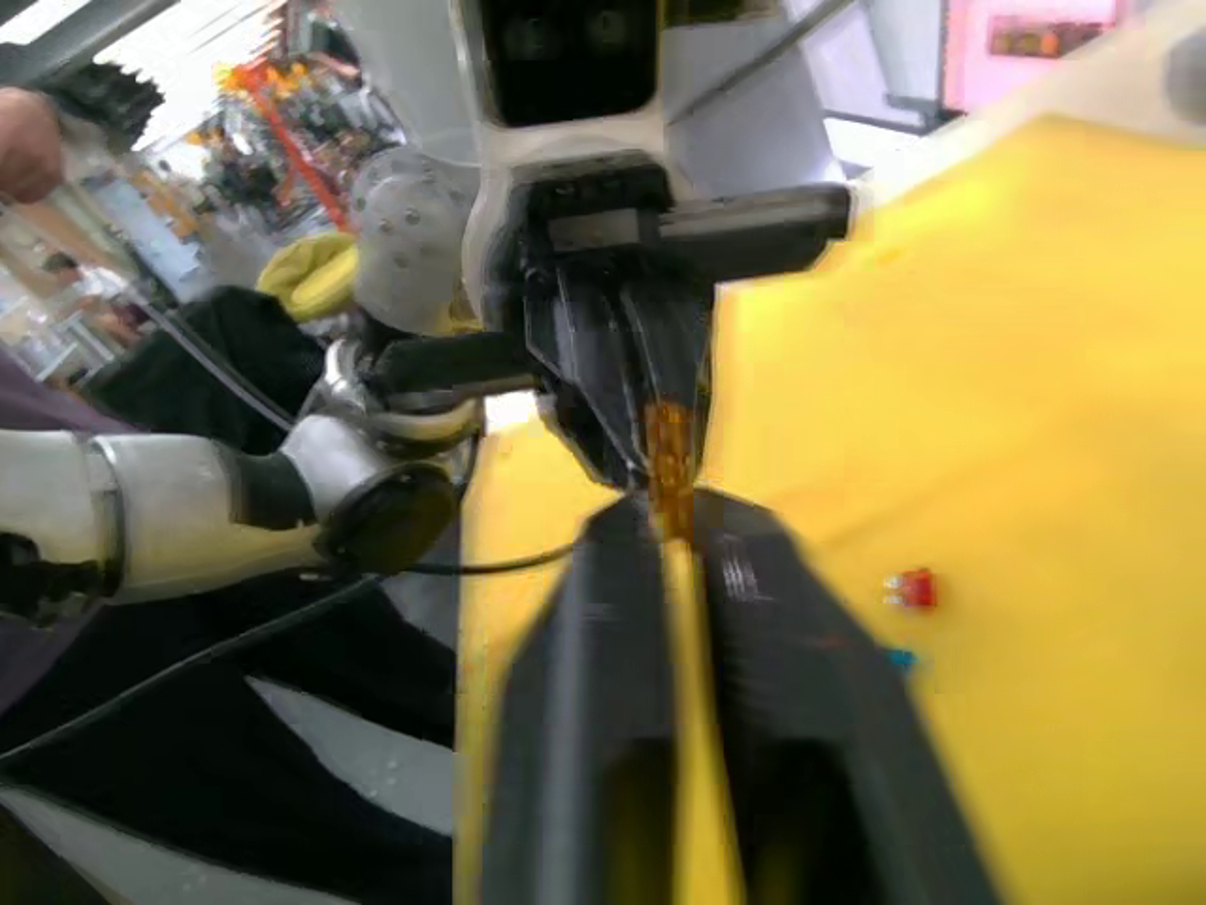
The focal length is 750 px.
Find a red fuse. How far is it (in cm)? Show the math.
Pixel: (911, 589)
Endpoints: (888, 589), (935, 589)
Apparent size = 935 - 888 = 47 px
Actual size ≈ 1.8 cm
Depth = focal length × actual size / apparent size = 750 × 1.8 / 47 = 28.7 cm
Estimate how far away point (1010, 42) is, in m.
0.934
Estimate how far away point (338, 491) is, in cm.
32.8
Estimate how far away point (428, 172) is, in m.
0.275
